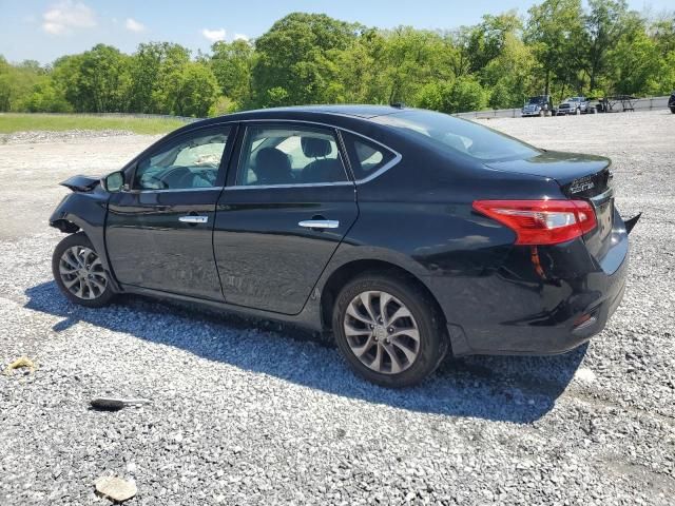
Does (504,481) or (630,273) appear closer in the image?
(504,481)

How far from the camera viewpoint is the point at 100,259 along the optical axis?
15.3 ft

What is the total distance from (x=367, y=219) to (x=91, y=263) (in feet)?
9.44

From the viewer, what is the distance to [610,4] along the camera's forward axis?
66.3 metres

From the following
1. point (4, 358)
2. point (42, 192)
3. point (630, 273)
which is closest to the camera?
point (4, 358)

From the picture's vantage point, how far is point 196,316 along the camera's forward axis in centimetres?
464

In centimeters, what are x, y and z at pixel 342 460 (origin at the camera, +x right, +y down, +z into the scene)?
(2, 103, 272)

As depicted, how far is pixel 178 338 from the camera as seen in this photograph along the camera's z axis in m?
4.23

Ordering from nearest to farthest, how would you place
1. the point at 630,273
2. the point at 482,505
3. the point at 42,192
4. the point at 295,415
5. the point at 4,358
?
the point at 482,505 < the point at 295,415 < the point at 4,358 < the point at 630,273 < the point at 42,192

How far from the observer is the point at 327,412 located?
3.14 metres

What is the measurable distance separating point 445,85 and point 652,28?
30.7 m

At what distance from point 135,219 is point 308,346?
1.72 meters

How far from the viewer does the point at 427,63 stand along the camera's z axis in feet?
230

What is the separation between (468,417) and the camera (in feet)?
9.95

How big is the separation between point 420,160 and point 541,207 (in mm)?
731

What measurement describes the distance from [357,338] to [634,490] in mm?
1630

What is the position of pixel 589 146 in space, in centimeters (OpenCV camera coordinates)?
(764, -325, 1659)

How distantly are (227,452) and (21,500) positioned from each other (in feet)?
3.11

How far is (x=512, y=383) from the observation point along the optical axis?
337 centimetres

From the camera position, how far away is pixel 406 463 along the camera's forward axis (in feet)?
8.75

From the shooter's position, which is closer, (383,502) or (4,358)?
(383,502)

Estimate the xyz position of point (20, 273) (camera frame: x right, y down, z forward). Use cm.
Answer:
(-361, 23, 622)

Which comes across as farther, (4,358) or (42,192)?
(42,192)
